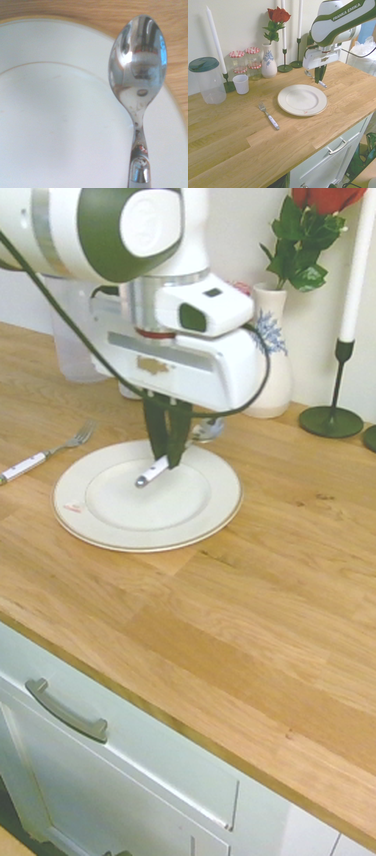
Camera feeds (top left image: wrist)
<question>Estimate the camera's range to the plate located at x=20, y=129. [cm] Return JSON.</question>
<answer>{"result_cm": 22.7}</answer>
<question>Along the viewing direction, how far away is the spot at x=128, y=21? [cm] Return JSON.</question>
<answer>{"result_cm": 23.6}</answer>
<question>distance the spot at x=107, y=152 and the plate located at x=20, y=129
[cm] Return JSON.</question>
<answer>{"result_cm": 8.6}</answer>
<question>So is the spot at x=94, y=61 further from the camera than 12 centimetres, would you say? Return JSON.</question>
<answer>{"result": true}</answer>
